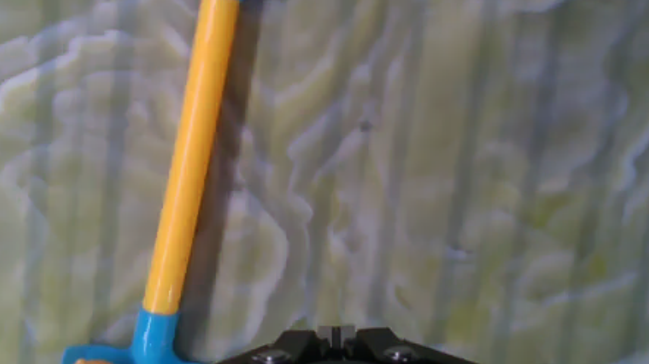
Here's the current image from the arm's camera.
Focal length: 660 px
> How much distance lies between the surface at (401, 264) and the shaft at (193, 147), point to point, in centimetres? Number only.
14
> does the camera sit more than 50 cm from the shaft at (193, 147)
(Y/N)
N.
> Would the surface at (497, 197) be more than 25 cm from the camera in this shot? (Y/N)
Y.
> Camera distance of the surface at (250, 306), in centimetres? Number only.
40
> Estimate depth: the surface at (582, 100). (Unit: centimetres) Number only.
38
